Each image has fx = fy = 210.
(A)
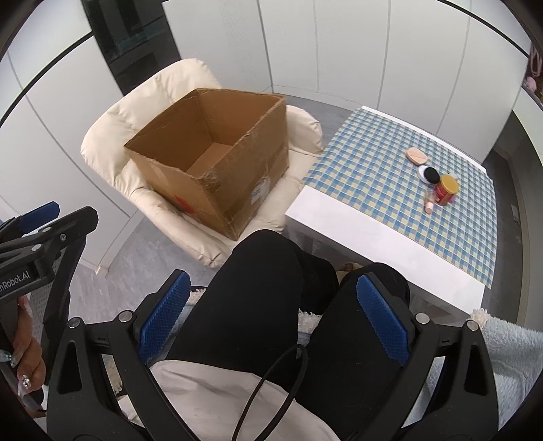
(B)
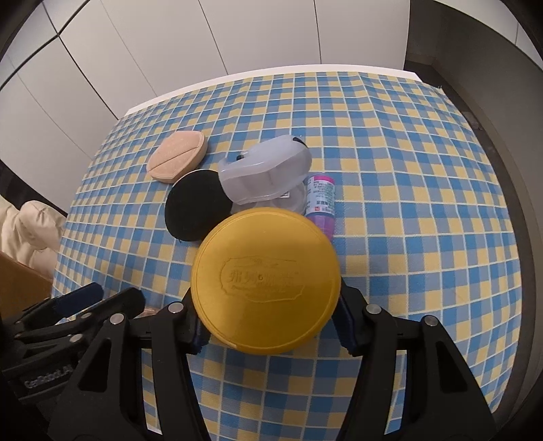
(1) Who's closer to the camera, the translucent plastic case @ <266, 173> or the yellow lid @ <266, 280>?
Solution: The yellow lid.
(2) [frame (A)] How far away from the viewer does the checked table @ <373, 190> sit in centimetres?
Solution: 46.3 cm.
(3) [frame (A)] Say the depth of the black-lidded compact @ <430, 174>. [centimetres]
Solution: 43.6 cm.
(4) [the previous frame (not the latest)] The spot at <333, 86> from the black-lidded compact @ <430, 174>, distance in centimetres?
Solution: 118.6 cm.
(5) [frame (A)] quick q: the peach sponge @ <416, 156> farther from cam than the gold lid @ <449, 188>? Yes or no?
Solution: Yes.
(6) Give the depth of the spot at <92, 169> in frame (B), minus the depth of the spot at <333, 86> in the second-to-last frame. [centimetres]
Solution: -102.4 cm.
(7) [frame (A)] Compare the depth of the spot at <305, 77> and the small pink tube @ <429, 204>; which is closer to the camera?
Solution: The small pink tube @ <429, 204>.
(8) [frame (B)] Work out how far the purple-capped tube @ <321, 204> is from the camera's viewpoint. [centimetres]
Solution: 13.5 cm.
